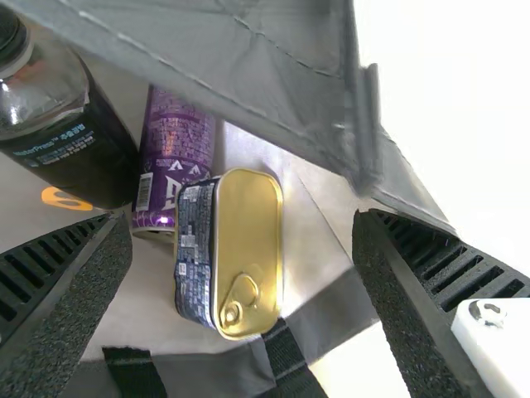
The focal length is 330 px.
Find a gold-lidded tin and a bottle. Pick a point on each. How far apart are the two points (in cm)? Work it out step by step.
Gold-lidded tin: pixel (228, 264), depth ≈ 20.1 cm
Bottle: pixel (61, 130), depth ≈ 16.4 cm
Difference in the image plane ≈ 11.1 cm
Depth difference = 20.1 - 16.4 = 3.7 cm
Straight-line distance = √(difference in the image plane² + depth difference²) = √(11.1² + 3.7²) = 11.7 cm
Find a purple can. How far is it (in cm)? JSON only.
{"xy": [177, 134], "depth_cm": 23.8}
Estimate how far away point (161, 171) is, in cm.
22.8
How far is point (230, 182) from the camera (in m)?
0.213
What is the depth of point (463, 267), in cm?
7.9
